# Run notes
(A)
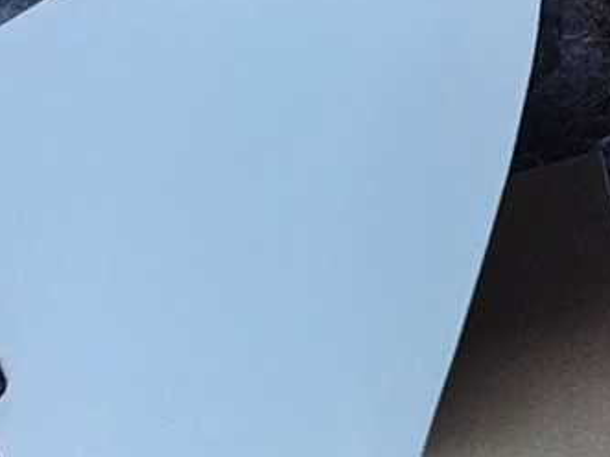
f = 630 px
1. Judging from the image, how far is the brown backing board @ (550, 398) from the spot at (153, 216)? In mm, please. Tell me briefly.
171 millimeters or so.
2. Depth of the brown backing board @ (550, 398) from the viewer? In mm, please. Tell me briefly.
Estimated at 169 millimeters.
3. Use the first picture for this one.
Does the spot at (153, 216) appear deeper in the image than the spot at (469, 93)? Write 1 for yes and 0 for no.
1
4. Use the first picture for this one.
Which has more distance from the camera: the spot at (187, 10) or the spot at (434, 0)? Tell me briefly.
The spot at (187, 10) is further.
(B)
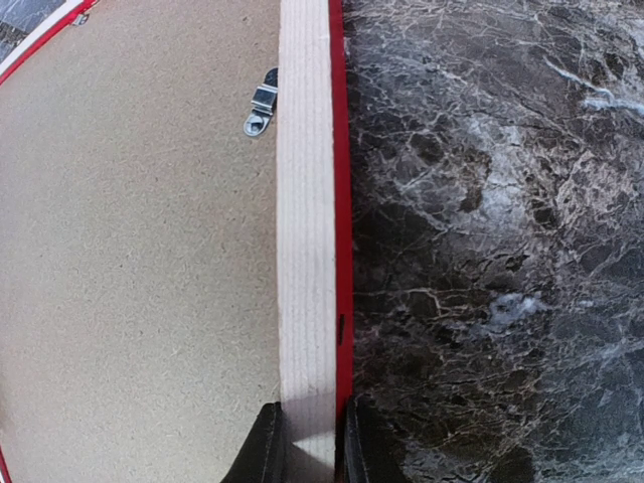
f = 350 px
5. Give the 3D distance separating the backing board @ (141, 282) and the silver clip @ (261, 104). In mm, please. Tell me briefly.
I'd say 76 millimeters.
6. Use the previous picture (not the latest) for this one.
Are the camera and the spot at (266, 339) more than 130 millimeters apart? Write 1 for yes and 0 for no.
1
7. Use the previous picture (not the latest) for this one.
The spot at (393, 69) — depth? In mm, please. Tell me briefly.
Estimated at 188 millimeters.
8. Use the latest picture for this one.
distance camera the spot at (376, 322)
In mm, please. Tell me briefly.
It's roughly 100 millimeters from the lens.
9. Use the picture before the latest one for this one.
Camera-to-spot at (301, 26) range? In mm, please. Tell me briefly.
About 215 millimeters.
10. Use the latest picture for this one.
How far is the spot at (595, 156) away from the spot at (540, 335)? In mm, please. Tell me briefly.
Best guess: 57 millimeters.
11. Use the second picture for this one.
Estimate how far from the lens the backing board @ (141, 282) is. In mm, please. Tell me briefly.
Depth: 115 millimeters.
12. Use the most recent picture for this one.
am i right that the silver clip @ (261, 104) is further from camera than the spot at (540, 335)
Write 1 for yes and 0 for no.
1
